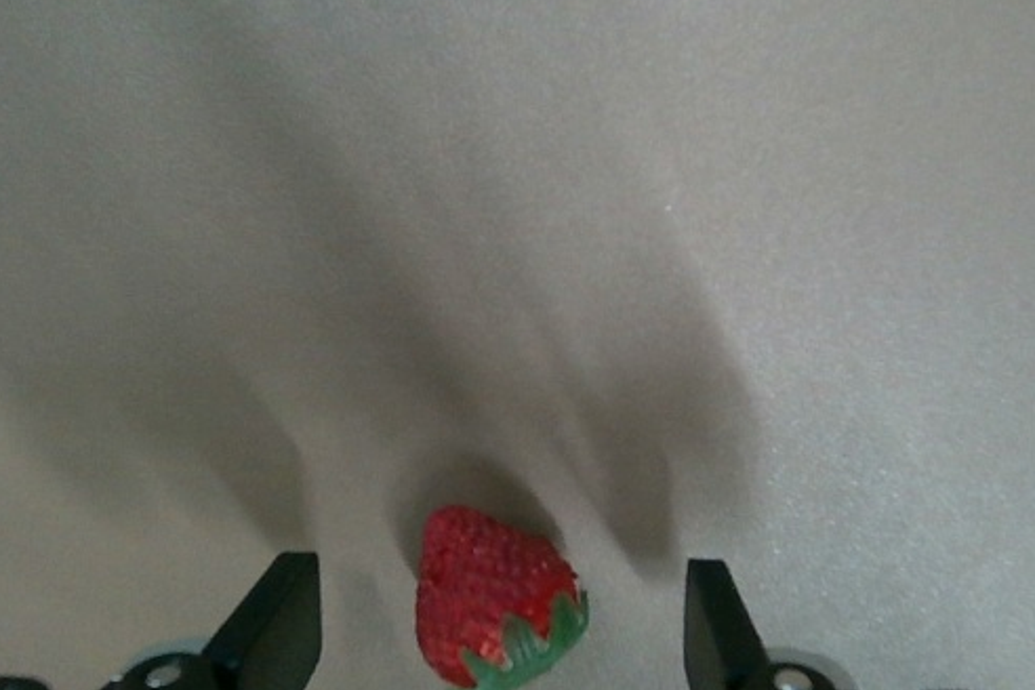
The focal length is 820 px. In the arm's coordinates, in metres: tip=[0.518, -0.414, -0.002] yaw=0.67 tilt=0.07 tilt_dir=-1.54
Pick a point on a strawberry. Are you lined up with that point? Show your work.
Strawberry: pixel (501, 606)
Where the gripper would land: (502, 620)
Gap right in the image ~ 0.002 m
Gap up in the image ~ 0.012 m
Image right, in the arm's axes = (cos(yaw), sin(yaw)) = (cos(0.67), sin(0.67)) = (0.784, 0.621)
Image up, in the arm's axes = (-sin(yaw), cos(yaw)) = (-0.621, 0.784)
Move = gap right * image right + gap up * image up = 0.002 * (0.784, 0.621) + 0.012 * (-0.621, 0.784) = (-0.006, 0.011) m
New position = tip + move = (0.518, -0.414) + (-0.006, 0.011) = (0.512, -0.403) m
Length of the move = sqrt((-0.006)**2 + 0.011**2) = 0.013 m
Lined up (within 0.02 m)? 0.013 < 0.02, so yes
